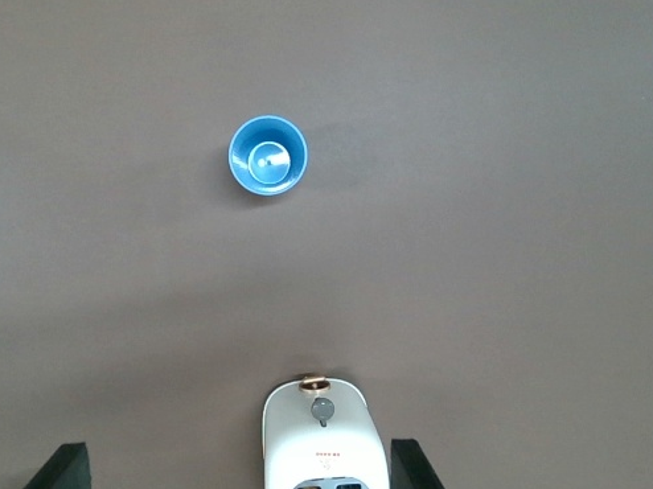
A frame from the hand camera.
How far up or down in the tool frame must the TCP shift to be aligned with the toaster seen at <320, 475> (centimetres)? You'd move 19.3 cm down.
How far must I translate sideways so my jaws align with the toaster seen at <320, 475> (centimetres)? From here, 6.0 cm right.
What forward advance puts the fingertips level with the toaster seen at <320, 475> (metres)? The toaster seen at <320, 475> is 0.329 m ahead.
